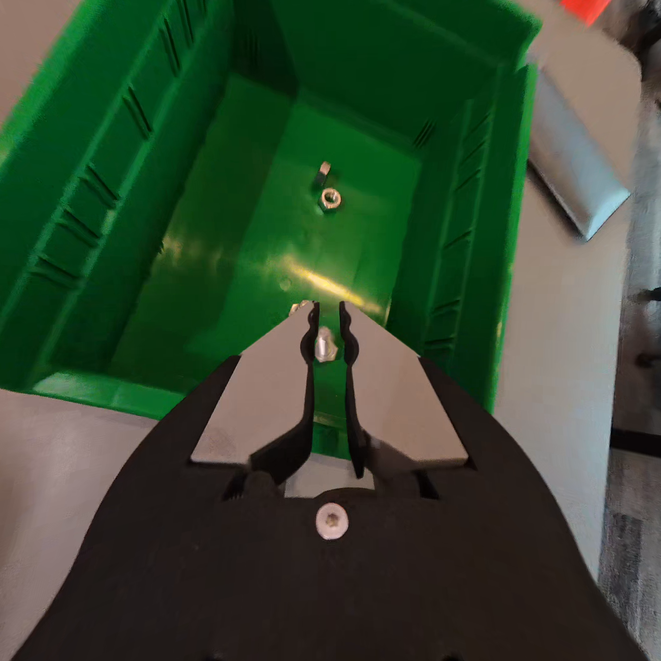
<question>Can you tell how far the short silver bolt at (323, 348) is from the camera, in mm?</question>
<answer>About 207 mm.</answer>
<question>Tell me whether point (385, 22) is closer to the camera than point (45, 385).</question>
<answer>No.</answer>
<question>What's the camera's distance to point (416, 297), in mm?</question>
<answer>About 206 mm.</answer>
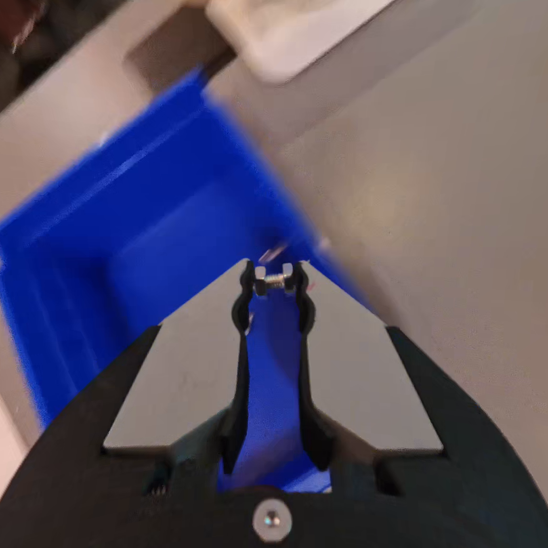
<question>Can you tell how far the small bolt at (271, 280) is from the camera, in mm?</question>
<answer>About 137 mm.</answer>
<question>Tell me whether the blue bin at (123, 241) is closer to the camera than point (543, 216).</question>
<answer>No.</answer>
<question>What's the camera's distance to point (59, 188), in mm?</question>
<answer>About 263 mm.</answer>
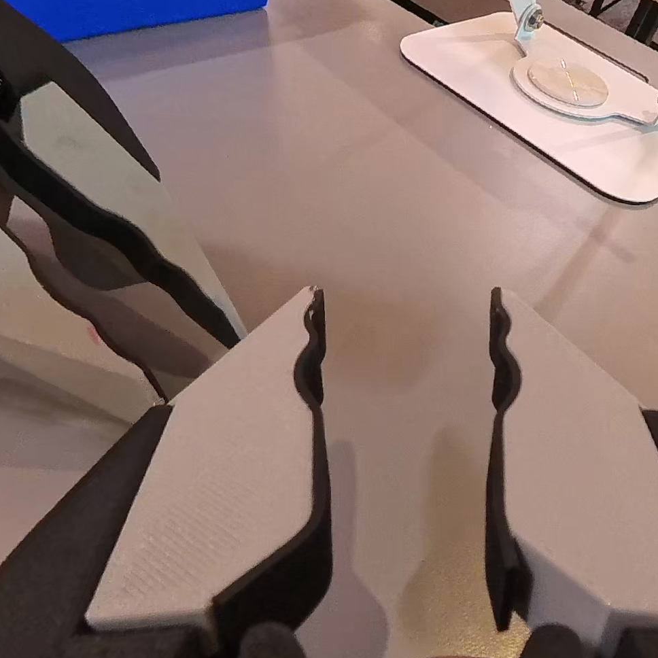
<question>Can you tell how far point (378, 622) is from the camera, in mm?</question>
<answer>About 171 mm.</answer>
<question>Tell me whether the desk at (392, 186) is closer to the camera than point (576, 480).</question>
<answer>No.</answer>
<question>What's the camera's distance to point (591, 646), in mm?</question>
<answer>About 59 mm.</answer>
